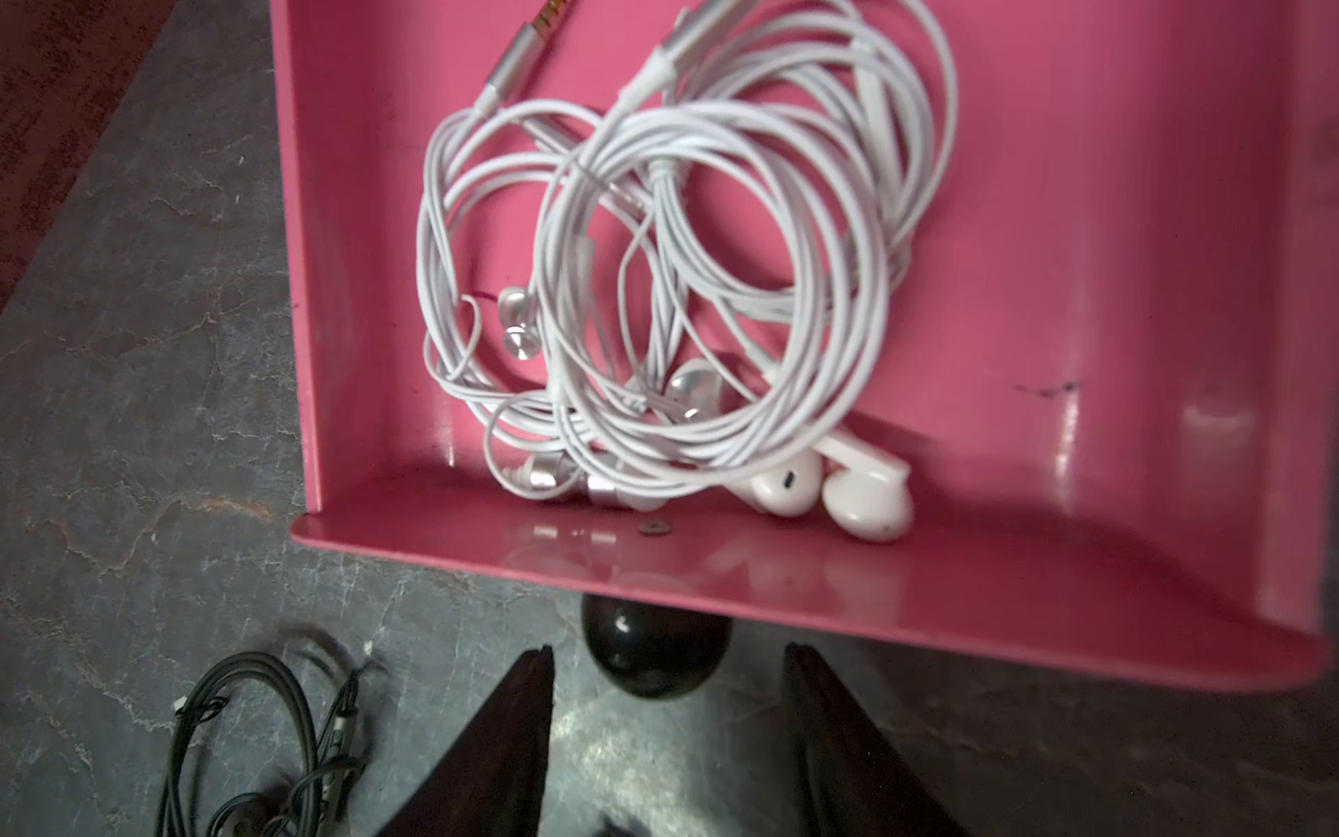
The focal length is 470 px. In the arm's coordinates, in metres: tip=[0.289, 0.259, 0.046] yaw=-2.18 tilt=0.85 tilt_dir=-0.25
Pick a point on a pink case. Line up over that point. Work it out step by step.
Pink case: at (1099, 396)
Where the gripper would land: (710, 652)
Error right in the image ≈ 0.083 m
Error up in the image ≈ 0.048 m
Image right, in the arm's axes = (cos(yaw), sin(yaw)) = (cos(-2.18), sin(-2.18)) = (-0.572, -0.820)
Image up, in the arm's axes = (-sin(yaw), cos(yaw)) = (0.820, -0.572)
Move = error right * image right + error up * image up = 0.083 * (-0.572, -0.820) + 0.048 * (0.820, -0.572) = (-0.008, -0.096) m
Goal = tip + move = (0.289, 0.259) + (-0.008, -0.096) = (0.281, 0.163) m
Distance to move = sqrt((-0.008)^2 + (-0.096)^2) = 0.096 m
Lined up before moving (within 0.02 m)? 0.096 >= 0.02, so no
